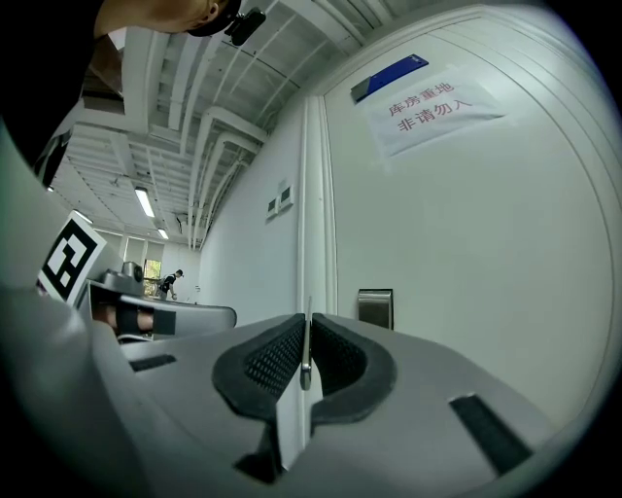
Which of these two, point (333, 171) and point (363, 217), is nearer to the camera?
point (363, 217)

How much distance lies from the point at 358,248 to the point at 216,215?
2975 mm

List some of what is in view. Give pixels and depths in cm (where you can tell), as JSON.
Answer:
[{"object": "lock plate", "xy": [375, 307], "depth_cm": 25.1}, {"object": "key", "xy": [305, 348]}]

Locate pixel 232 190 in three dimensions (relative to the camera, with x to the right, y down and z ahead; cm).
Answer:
(-98.7, -69.0, 166.6)

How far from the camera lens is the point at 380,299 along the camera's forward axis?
0.248 meters

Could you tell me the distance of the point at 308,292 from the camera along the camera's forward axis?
370 mm

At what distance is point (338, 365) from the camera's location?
67 mm

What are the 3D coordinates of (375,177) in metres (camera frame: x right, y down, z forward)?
(0.149, -0.155, 0.305)

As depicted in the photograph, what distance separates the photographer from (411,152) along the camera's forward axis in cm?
24.3

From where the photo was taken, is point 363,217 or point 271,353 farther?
point 363,217

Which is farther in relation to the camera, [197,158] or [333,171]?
[197,158]

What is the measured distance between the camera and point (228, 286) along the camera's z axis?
3.476ft

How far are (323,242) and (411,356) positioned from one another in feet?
1.118

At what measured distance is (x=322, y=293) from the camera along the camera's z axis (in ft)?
1.155

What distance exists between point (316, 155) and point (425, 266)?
1.514 ft

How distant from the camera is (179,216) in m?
2.636

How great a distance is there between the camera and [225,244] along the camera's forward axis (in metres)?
1.335

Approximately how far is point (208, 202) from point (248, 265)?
1.973 meters
